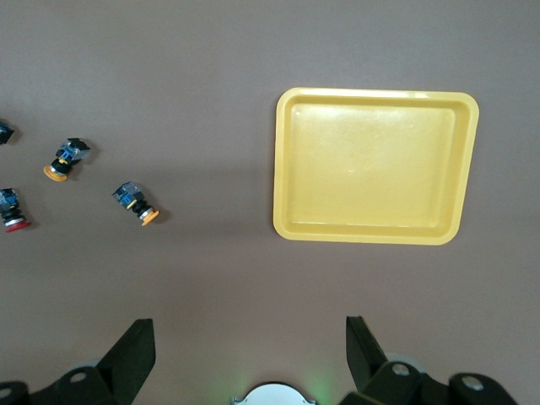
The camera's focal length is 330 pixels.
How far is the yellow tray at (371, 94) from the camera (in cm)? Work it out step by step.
Real size ≈ 33.8 cm
Edge pixels: (274, 163), (469, 169)
Apparent size = sqrt((469 - 274)^2 + (169 - 163)^2) = 195 px
Depth = focal length * real size / apparent size = 330 * 33.8 / 195 = 57.2 cm
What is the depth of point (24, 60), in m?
0.562
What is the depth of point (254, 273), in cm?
64.5
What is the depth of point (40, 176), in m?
0.612
